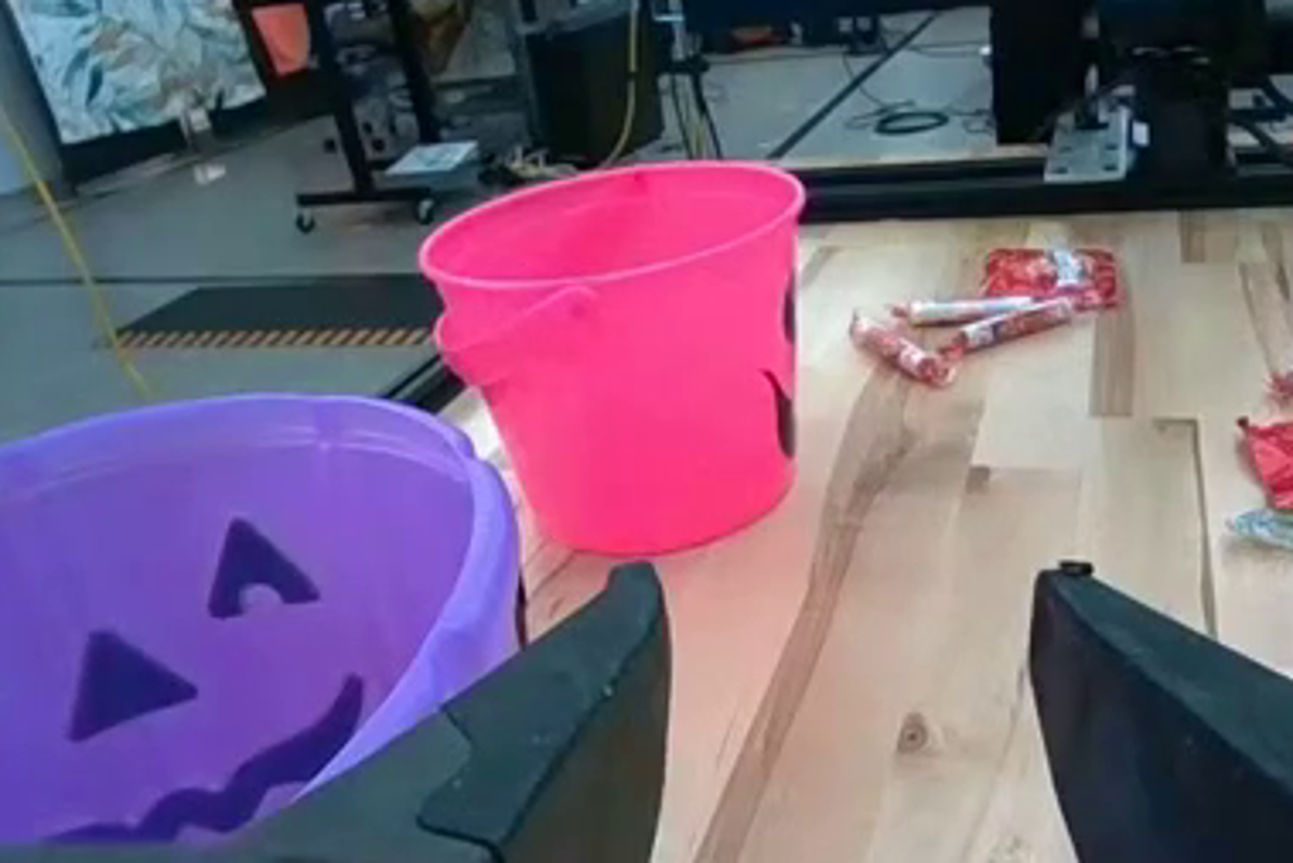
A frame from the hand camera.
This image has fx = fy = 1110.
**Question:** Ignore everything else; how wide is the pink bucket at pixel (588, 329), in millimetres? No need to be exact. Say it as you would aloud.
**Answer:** one hundred twenty-five millimetres

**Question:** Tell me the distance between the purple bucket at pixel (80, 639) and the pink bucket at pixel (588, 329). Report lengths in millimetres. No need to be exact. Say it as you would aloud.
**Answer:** one hundred sixty-seven millimetres

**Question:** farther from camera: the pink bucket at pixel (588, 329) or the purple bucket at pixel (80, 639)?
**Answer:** the pink bucket

